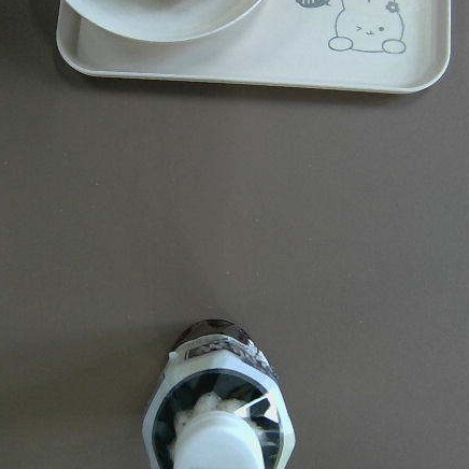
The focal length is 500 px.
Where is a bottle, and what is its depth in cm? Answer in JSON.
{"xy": [217, 414], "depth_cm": 17.6}
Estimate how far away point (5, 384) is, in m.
0.379
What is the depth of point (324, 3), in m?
0.403
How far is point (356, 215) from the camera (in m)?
0.380
